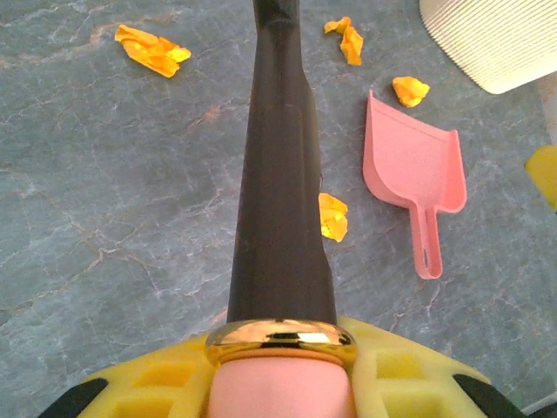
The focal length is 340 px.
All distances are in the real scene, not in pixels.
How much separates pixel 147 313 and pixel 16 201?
4.88 inches

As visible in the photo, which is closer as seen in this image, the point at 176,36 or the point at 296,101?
the point at 296,101

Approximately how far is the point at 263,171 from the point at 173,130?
0.792 ft

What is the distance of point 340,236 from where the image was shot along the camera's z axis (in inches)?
13.14

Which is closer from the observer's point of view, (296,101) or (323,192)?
(296,101)

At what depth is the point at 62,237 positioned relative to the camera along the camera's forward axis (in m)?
0.25

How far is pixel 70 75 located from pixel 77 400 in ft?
0.95

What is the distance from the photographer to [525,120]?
0.53m

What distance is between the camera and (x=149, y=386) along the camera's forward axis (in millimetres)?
66

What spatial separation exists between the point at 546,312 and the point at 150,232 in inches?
20.59

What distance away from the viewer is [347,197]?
0.36m

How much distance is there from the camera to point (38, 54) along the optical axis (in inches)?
10.52

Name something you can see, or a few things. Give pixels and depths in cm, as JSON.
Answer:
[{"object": "pink dustpan", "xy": [409, 165], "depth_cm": 40.5}]

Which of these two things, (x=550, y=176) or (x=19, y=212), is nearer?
(x=550, y=176)

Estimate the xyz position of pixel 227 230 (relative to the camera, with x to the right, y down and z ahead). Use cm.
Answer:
(-4.1, 1.8, 30.3)

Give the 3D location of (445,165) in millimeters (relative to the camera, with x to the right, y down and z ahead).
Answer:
(214, -56, 427)

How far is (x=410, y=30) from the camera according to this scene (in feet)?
1.50

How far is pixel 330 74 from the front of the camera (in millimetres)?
385
